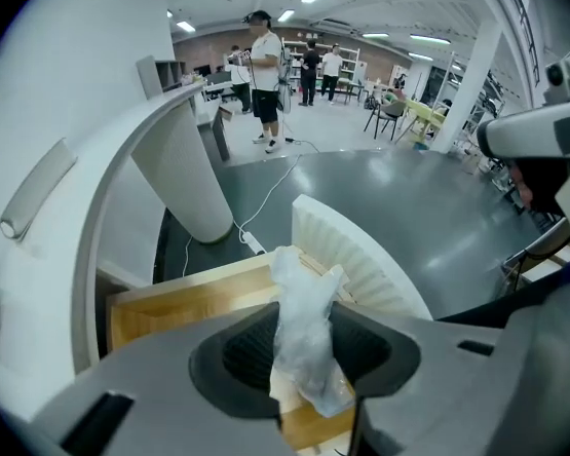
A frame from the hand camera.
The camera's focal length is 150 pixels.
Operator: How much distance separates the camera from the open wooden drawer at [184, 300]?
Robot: That's 18.1 centimeters.
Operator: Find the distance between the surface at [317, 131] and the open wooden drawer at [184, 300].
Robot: Roughly 289.0 centimeters in a straight line.
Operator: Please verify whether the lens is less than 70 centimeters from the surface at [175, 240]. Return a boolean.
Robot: false
